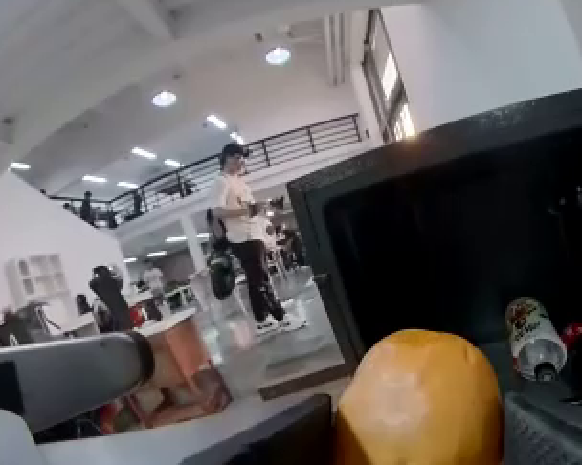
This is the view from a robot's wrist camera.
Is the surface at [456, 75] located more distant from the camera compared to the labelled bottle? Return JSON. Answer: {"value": true}
